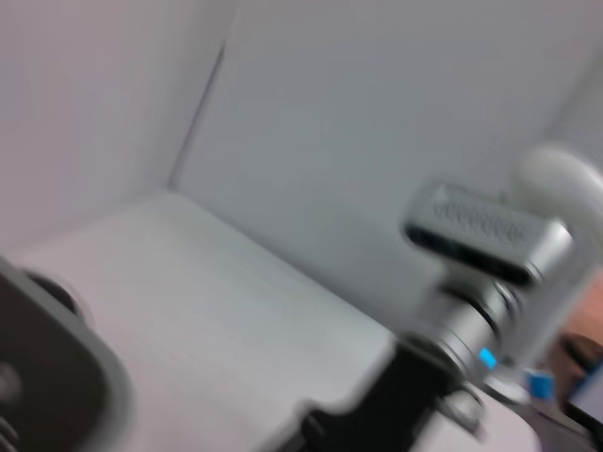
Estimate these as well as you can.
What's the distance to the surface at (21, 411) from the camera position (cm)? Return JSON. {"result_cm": 27.2}
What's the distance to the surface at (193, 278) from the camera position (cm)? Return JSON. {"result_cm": 64.3}
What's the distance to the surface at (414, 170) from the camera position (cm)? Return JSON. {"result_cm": 71.9}
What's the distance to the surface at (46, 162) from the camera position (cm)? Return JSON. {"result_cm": 55.2}
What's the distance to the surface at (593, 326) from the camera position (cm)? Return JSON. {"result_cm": 284.3}
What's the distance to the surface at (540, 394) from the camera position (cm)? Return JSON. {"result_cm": 154.7}
